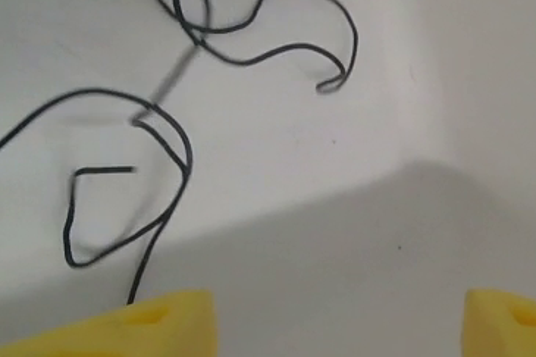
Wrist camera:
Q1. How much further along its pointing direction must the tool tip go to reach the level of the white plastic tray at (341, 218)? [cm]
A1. 12.6cm

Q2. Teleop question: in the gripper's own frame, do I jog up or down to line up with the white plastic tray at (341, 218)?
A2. down

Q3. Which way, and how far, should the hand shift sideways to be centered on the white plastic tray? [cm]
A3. right: 0.2cm

